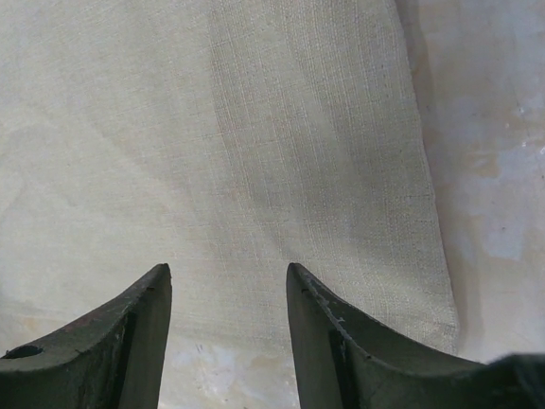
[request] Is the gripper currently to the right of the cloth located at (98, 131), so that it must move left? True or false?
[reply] true
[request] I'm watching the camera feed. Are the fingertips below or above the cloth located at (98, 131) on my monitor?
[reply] In the frame, the fingertips are below the cloth located at (98, 131).
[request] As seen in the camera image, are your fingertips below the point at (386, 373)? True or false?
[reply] False.
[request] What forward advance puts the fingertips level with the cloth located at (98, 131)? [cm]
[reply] The fingertips would come level with the cloth located at (98, 131) after a forward move of 10 cm.
